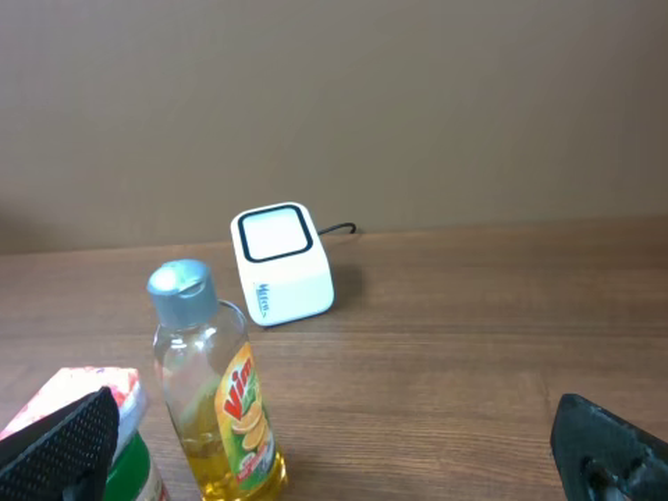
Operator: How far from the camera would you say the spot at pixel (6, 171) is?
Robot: 0.699 m
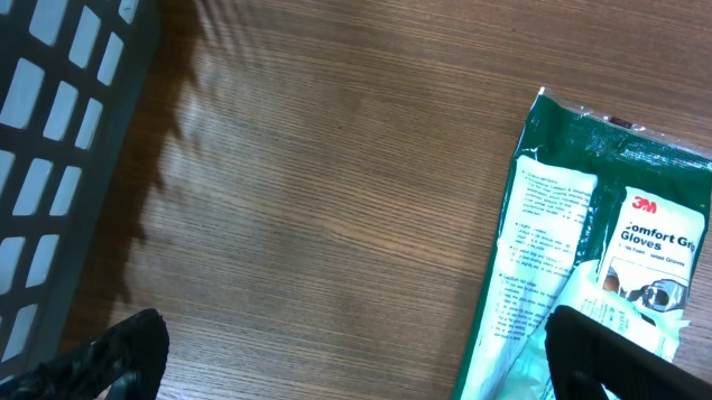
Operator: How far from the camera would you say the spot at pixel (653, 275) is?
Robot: 0.229 m
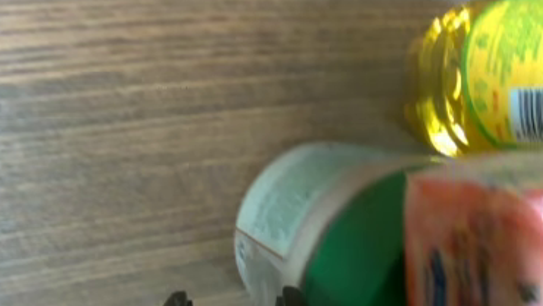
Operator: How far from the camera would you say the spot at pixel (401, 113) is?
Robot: 0.185 m
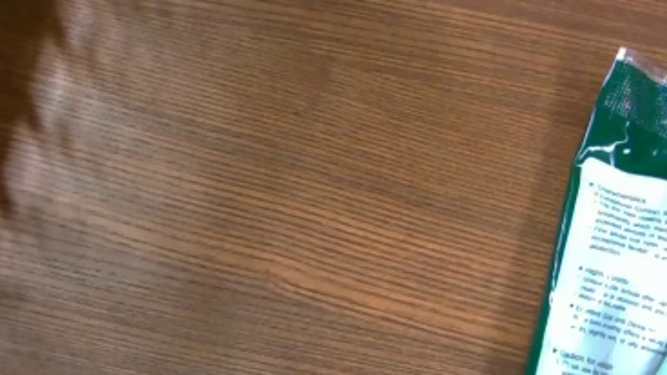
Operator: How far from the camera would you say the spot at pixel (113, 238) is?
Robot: 0.238 m
